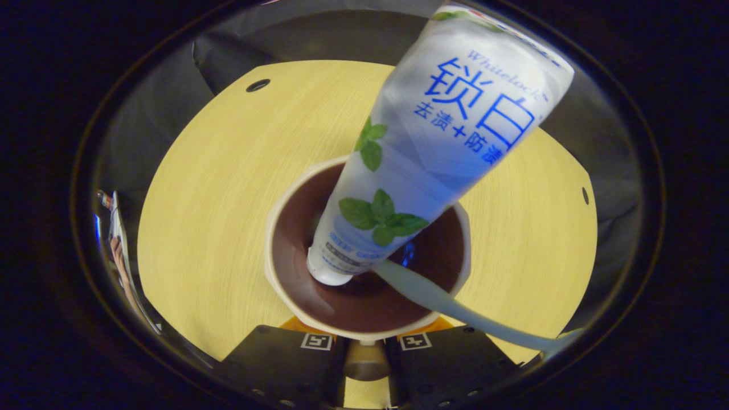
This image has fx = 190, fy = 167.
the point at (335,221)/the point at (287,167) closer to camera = The point at (335,221).
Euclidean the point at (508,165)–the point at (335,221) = 12 inches.
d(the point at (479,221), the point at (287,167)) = 10 inches.
